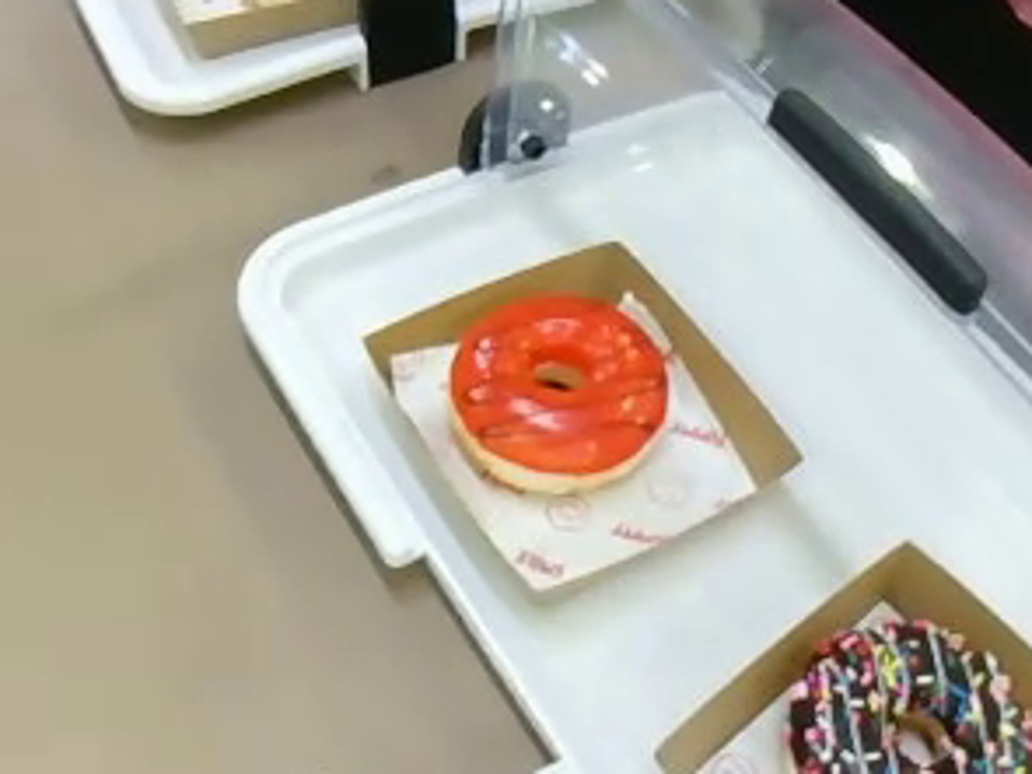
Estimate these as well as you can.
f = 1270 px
| line length the white plastic tray @ <981, 478> to the red-glazed donut @ <561, 390> | 19.0 cm |
| the red-glazed donut width estimate | 8.6 cm |
| depth reading for the white plastic tray @ <981, 478> | 55.5 cm |
| the red-glazed donut distance from lens | 52.8 cm |
